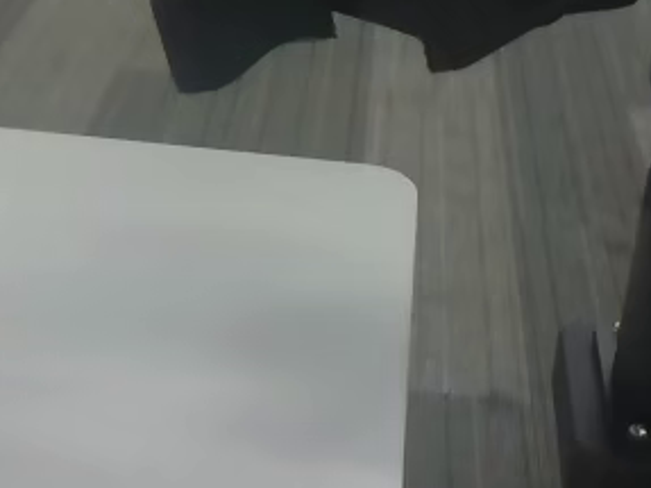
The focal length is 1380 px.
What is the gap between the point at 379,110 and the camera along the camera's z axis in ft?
6.704

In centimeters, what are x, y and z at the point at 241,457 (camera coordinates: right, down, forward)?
(-2.8, 7.0, 45.6)

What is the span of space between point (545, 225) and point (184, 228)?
129.6cm

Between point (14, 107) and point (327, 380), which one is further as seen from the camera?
point (14, 107)

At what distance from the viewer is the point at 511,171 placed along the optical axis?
1914 millimetres

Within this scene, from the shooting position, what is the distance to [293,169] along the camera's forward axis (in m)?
0.596

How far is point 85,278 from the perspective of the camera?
1.727 feet

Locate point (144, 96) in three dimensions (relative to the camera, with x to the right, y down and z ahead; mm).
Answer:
(-271, -220, 2043)

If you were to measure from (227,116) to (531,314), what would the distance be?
0.589 m

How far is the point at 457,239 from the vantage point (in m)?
1.770

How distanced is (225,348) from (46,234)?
98mm

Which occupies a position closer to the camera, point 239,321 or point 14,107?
point 239,321

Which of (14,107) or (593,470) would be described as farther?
(14,107)

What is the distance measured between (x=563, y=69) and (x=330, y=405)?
5.741 ft

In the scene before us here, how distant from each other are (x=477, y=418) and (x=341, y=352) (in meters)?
1.020

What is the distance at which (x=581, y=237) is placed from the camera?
1.787 metres

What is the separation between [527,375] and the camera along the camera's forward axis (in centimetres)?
156.5

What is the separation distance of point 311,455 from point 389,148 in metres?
1.513

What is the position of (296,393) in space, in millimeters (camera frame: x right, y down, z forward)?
(-10, 52, 483)

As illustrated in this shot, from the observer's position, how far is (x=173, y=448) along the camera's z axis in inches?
18.03

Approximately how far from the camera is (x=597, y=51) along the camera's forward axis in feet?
7.282
